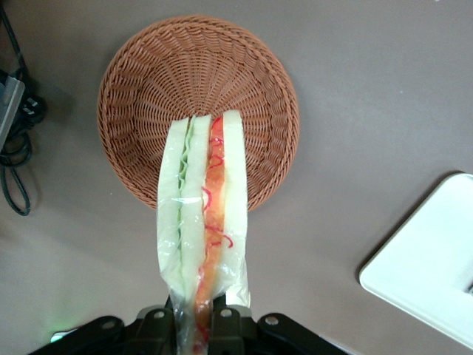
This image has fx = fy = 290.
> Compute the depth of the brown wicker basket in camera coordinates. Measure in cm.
42.1 cm
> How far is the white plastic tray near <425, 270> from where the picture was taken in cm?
52.1 cm
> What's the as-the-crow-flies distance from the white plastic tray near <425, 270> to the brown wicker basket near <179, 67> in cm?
55.0 cm
